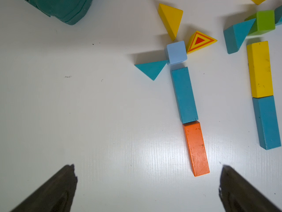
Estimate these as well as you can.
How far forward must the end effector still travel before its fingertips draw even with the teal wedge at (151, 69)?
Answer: Along the tool axis, the teal wedge at (151, 69) sits beyond the tool tip by 168 mm.
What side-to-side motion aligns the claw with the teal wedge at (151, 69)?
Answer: The off-center distance of the teal wedge at (151, 69) from the gripper centerline is 6 mm to the right.
